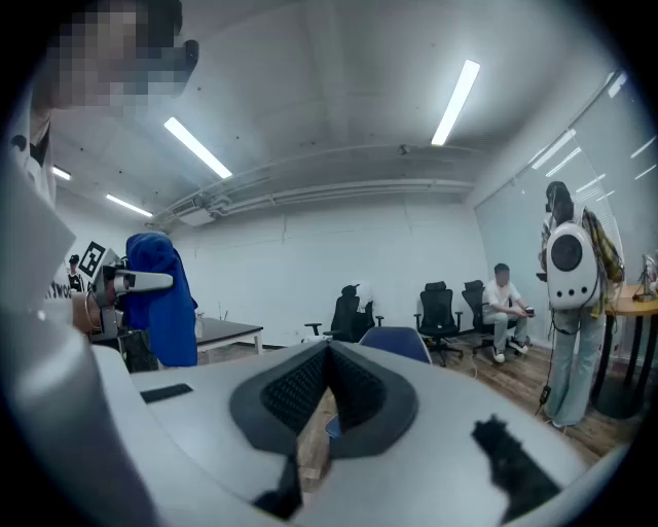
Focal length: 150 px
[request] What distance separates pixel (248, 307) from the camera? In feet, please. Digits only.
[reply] 9.4
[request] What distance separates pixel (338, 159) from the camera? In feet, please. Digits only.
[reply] 8.5
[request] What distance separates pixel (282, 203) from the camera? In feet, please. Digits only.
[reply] 8.9
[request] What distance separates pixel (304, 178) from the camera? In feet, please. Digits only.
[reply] 10.0
